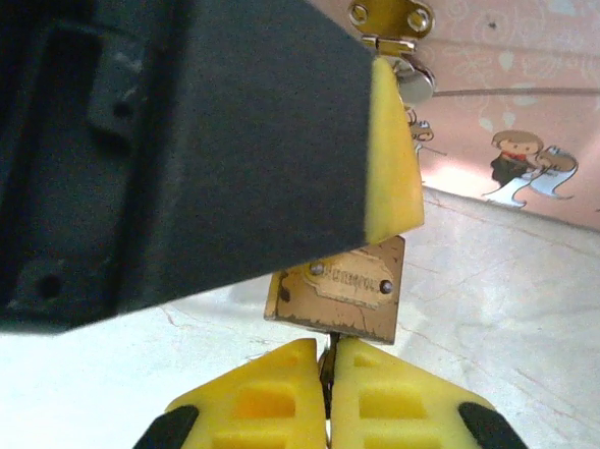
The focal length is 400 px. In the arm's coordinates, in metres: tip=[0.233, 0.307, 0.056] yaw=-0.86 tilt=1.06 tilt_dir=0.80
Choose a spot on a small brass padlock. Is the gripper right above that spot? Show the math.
Small brass padlock: pixel (341, 291)
Going straight down, the gripper lands at: (327, 362)
Gap right in the image ≈ 0.006 m
Gap up in the image ≈ 0.010 m
Image right, in the arm's axes = (cos(yaw), sin(yaw)) = (cos(-0.86), sin(-0.86)) = (0.652, -0.758)
Image up, in the arm's axes = (-sin(yaw), cos(yaw)) = (0.758, 0.652)
Move = gap right × image right + gap up × image up = 0.006 × (0.652, -0.758) + 0.010 × (0.758, 0.652) = (0.011, 0.002) m
Goal = tip + move = (0.233, 0.307) + (0.011, 0.002) = (0.244, 0.309) m
Distance to move = √(0.011² + 0.002²) = 0.011 m
Lined up (within 0.02 m)? 0.011 < 0.02, so yes
